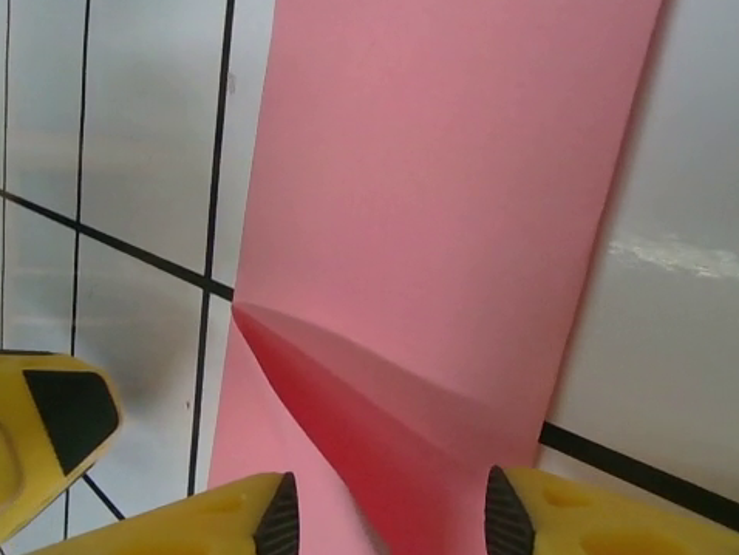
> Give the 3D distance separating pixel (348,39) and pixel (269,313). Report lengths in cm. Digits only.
6.8
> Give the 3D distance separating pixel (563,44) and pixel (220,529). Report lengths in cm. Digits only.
8.6
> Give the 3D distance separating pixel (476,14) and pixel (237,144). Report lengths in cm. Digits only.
7.7
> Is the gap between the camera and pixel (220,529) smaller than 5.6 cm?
no
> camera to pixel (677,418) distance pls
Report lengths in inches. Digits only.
3.4
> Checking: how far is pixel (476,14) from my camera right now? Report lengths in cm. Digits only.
10.8
